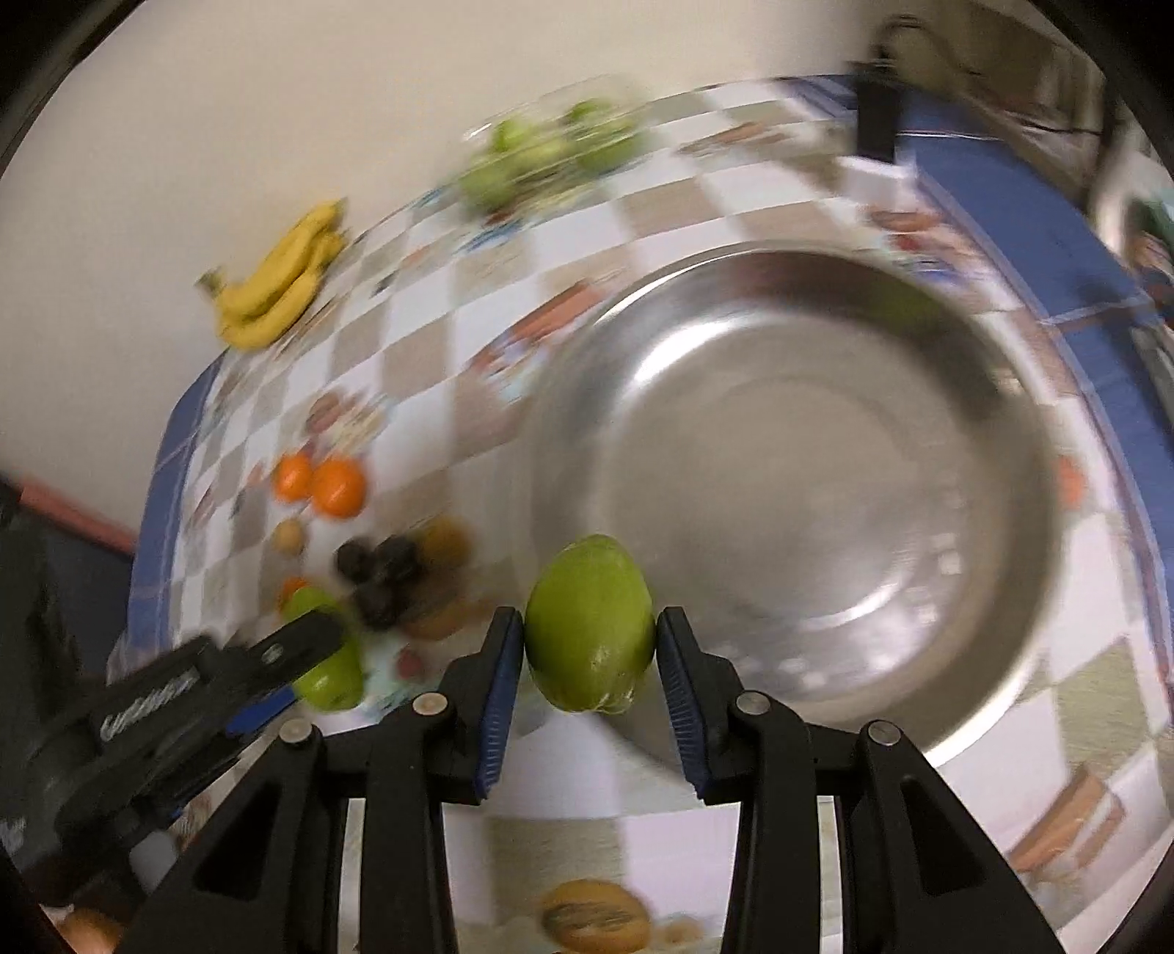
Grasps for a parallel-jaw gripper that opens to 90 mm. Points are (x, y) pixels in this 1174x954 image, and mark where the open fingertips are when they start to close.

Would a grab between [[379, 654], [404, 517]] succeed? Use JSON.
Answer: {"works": true}

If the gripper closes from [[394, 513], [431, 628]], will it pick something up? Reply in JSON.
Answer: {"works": true}

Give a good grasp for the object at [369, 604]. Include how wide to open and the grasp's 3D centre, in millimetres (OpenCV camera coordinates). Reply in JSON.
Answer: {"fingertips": [[395, 529], [429, 594]], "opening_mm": 47, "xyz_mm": [-92, 30, 224]}

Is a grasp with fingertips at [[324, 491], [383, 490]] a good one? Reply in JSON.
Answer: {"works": true}

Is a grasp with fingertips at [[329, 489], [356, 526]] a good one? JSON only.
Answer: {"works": true}

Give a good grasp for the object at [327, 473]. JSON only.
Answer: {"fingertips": [[333, 539], [370, 452]]}

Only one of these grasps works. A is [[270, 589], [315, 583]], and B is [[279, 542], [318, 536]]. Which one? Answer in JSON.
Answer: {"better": "B", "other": "misses"}

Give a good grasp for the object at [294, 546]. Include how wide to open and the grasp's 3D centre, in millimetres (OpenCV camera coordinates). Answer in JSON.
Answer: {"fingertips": [[290, 564], [307, 515]], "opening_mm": 37, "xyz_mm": [-198, 25, 267]}

